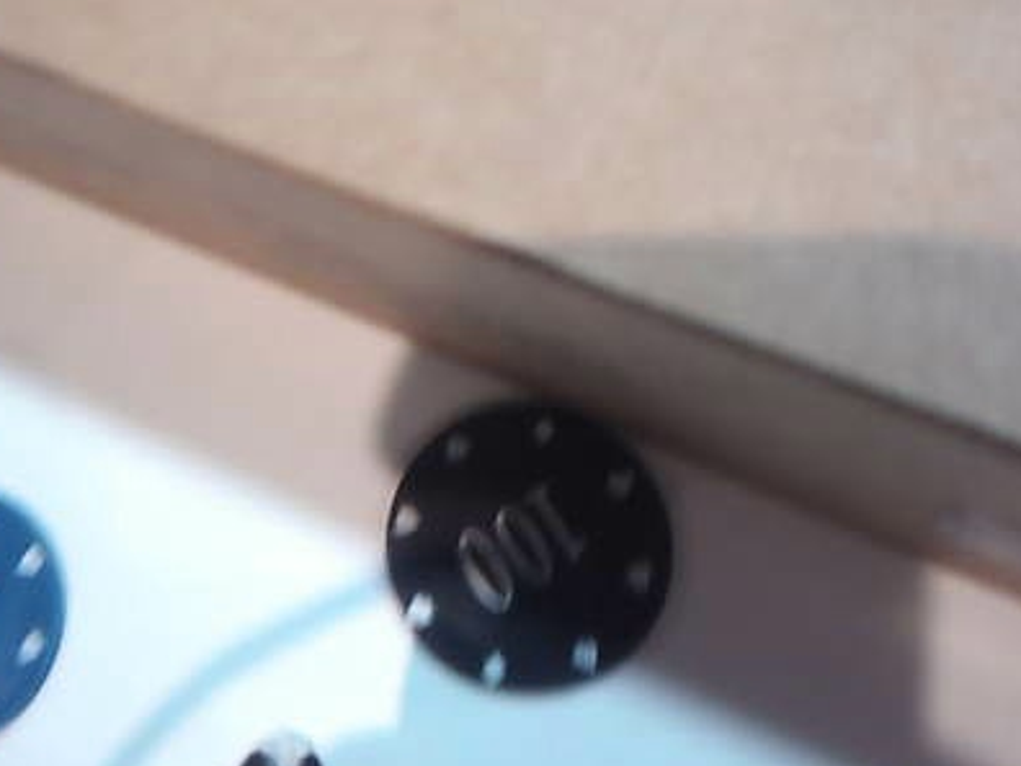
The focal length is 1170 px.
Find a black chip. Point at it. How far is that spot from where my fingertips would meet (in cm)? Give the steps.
Where the fingertips would meet: pixel (281, 757), depth ≈ 9.6 cm
Black chip: pixel (527, 522), depth ≈ 16.1 cm
Ahead = object depth − fingertip depth = 16.1 − 9.6 = 6.5 cm
Right of the fingertips ≈ 2.8 cm
Down from the fingertips ≈ -0.7 cm
Straight-line distance = √(ahead² + right² + down²) = √(6.5² + 2.8² + (-0.7)²) = 7.1 cm
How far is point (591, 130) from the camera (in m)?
0.104
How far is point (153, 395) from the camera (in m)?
0.178
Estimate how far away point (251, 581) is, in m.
0.168
